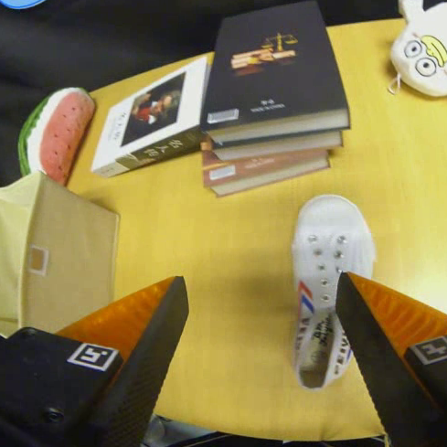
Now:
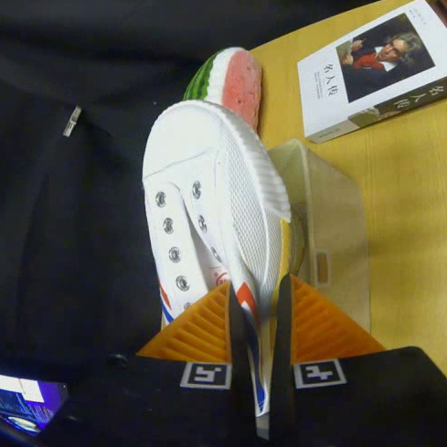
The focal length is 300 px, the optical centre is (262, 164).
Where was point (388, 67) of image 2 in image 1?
[151, 120]
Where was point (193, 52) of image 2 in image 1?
[53, 84]
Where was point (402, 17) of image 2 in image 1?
[182, 75]
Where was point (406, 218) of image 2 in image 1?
[140, 251]
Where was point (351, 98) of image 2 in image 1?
[122, 143]
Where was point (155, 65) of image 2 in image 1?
[25, 90]
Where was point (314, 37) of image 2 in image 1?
[140, 85]
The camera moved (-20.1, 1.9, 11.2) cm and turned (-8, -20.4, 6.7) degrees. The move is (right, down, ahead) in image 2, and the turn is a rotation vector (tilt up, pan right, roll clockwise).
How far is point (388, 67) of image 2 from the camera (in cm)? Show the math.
Same point in image 1: (151, 120)
Lens distortion: too large to triangulate
Depth by eye ≈ 37.7 cm
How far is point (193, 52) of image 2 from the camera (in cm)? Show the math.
Same point in image 1: (53, 84)
Lens distortion: too large to triangulate
Depth by eye ≈ 79.4 cm
